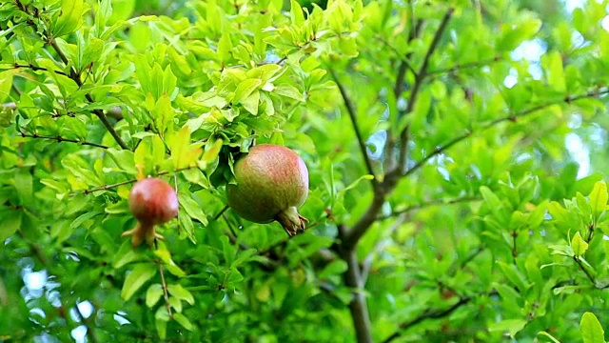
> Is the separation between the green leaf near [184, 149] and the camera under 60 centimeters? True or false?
False
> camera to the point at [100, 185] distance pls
114.6 centimeters
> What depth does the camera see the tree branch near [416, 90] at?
170.9 centimeters
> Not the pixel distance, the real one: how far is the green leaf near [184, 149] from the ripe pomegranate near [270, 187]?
10.6 centimeters
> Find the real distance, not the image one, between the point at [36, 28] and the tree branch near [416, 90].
73.5 centimeters
